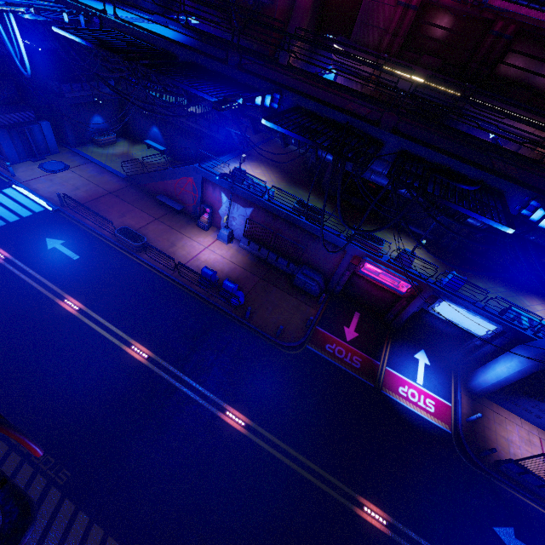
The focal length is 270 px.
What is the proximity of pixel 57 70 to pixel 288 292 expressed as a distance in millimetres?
28171

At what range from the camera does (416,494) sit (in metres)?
13.2

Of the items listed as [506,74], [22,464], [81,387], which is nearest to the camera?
[22,464]

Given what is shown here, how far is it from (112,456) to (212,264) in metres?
12.3

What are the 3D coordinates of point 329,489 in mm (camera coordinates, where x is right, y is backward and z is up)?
(2601, -12516, -9954)

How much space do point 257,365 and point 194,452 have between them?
517cm

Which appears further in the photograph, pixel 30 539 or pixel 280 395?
pixel 280 395

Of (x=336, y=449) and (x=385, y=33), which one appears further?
(x=385, y=33)

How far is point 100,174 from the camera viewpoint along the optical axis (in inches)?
965

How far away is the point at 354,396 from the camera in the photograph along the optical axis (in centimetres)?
1589

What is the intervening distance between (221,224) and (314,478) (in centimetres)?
1794

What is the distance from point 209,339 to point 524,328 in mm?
18496

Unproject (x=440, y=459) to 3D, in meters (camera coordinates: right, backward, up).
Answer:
(8.99, -14.57, -9.99)

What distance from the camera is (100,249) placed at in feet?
62.3

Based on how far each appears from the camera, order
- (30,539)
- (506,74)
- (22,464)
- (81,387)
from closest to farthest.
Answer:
1. (30,539)
2. (22,464)
3. (81,387)
4. (506,74)

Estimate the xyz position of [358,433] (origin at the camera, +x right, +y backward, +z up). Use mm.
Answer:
(4609, -14531, -8560)

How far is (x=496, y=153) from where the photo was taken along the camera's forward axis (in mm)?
9555

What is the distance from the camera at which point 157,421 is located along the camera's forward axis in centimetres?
1277

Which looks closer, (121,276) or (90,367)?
(90,367)

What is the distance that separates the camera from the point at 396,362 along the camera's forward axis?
18219 millimetres

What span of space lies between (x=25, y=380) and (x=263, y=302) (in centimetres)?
1285

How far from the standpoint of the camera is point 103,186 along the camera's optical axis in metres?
23.4

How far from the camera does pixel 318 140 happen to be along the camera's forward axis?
9.75 meters
